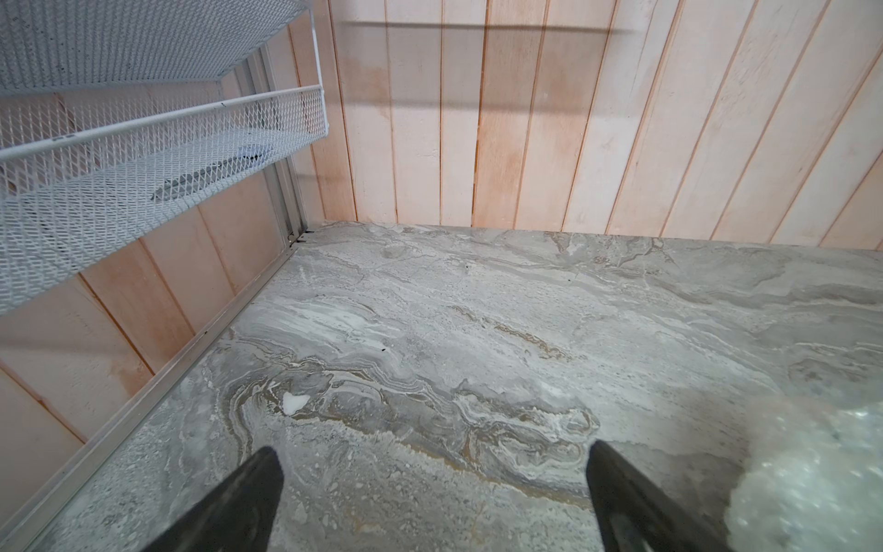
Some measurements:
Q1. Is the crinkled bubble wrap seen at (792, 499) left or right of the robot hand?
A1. right

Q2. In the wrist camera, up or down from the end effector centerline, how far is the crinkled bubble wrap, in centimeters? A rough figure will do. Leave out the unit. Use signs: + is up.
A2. -5

